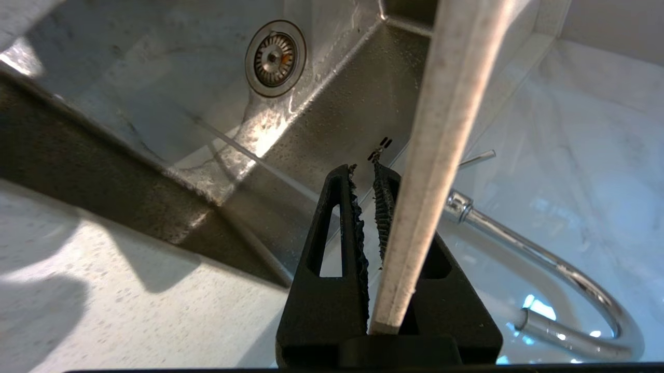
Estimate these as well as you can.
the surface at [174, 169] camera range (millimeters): 472
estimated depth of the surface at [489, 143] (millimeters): 585
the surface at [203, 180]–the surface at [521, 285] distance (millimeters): 507
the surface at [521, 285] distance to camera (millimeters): 488
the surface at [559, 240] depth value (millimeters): 499
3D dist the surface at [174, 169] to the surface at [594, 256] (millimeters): 621
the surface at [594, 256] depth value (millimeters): 480
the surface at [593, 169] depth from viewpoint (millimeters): 531
